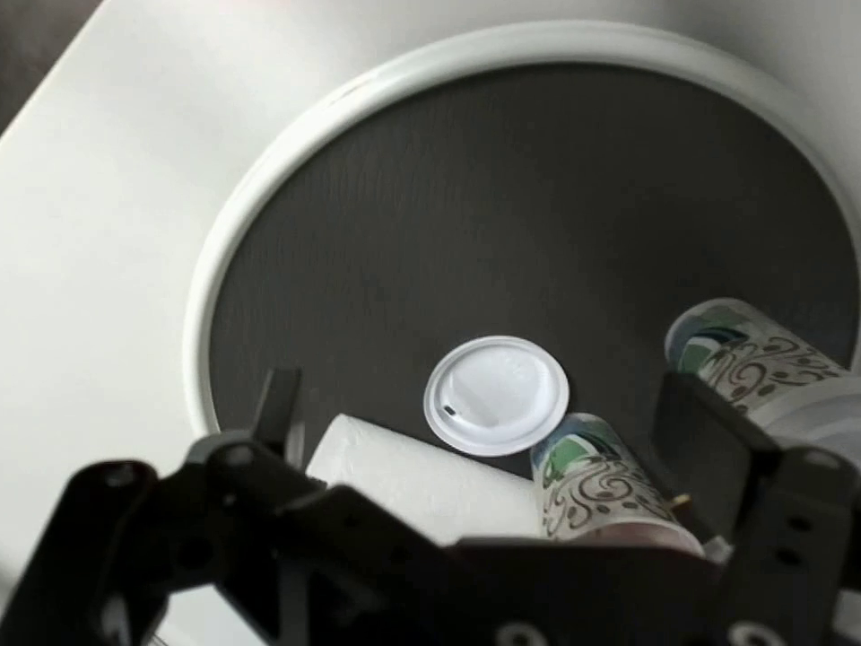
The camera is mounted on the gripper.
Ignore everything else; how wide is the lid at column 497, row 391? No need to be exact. Around 94 millimeters.
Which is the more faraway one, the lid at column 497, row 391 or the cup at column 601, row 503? The lid.
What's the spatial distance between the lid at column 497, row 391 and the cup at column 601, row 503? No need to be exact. Around 100 millimeters.
